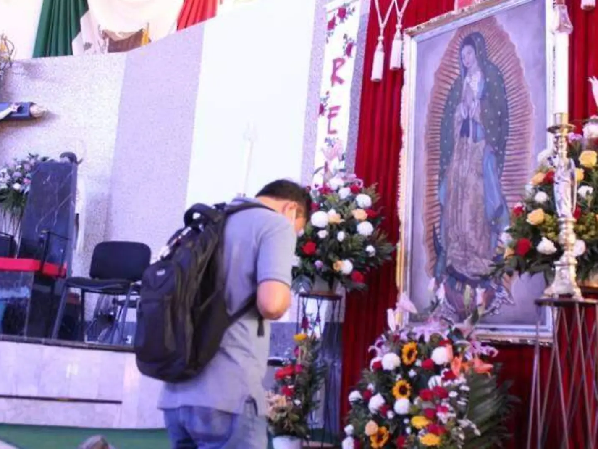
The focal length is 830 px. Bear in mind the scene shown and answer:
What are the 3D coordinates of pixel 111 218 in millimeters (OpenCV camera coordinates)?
(-1817, -59, 8135)

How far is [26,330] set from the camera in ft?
20.8

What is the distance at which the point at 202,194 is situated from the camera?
722 centimetres

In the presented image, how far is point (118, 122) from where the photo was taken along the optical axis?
838 cm

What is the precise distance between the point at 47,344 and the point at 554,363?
297 cm

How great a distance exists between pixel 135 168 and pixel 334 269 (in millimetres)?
3595

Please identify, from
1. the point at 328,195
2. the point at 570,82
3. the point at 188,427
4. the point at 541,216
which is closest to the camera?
the point at 188,427

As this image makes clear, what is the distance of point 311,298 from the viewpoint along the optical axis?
5555 mm

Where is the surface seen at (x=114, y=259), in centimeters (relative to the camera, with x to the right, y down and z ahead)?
(-148, 28, 671)

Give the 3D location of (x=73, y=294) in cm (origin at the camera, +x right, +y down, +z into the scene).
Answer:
(-197, 61, 734)

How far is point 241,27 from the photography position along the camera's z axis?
7291 millimetres

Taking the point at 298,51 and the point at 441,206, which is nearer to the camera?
the point at 441,206

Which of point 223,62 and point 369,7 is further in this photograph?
point 223,62

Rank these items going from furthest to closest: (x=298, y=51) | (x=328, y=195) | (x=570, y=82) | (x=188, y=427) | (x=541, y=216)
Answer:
(x=298, y=51), (x=328, y=195), (x=570, y=82), (x=541, y=216), (x=188, y=427)

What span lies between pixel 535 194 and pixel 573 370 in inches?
32.1

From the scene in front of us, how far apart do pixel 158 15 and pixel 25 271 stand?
14.7 feet

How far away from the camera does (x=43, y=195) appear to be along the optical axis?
7.41 metres

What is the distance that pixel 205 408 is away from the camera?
2.06 metres

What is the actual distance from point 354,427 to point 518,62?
2238 mm

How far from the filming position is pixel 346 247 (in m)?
4.98

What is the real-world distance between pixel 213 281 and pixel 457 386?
198 centimetres

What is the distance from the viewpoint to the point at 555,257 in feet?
12.1

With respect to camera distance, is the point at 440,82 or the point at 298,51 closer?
the point at 440,82
